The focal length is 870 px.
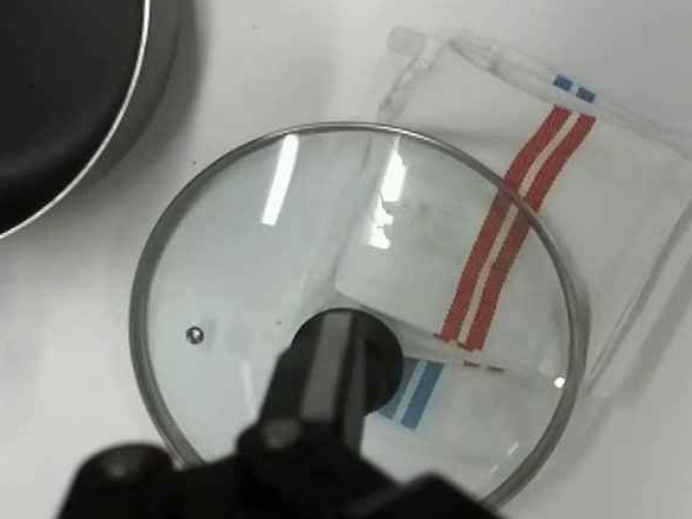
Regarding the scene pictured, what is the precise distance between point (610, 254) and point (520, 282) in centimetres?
5.0

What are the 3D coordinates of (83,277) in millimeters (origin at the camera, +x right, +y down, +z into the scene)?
(-149, 10, 517)

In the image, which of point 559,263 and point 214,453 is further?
point 214,453

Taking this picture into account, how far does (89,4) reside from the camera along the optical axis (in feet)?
1.587

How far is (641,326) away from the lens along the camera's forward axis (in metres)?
0.470

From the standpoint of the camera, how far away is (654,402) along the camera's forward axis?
1.655ft

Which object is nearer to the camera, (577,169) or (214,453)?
(577,169)

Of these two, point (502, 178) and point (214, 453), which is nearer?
point (502, 178)

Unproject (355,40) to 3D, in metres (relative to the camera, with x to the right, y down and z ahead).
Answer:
(0.006, -0.120, 0.477)

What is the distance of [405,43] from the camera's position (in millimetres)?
474

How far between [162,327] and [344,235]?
0.399 feet

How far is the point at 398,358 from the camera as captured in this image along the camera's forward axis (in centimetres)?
45.6

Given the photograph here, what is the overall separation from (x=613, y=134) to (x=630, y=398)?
16.3 centimetres

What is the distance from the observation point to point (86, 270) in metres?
0.516

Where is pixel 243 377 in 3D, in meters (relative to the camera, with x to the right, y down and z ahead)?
(-0.058, 0.068, 0.515)

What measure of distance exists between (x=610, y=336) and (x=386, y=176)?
15.0cm

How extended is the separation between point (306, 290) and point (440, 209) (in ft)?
0.318

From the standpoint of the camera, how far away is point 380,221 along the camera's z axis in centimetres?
45.3

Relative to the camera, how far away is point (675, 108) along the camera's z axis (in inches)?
18.51

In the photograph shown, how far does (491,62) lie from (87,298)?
266 mm

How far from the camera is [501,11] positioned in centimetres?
46.8
